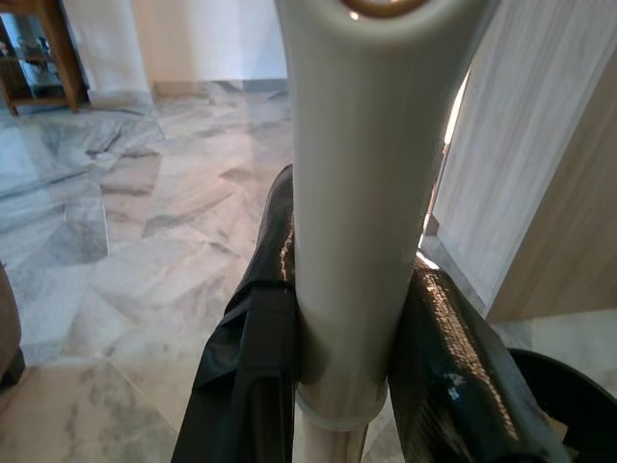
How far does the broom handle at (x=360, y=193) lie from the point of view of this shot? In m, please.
0.059
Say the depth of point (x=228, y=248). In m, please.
1.210
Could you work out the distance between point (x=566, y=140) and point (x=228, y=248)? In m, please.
0.902
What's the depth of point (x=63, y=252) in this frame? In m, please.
1.177
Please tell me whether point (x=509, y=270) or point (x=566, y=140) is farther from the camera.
point (x=509, y=270)
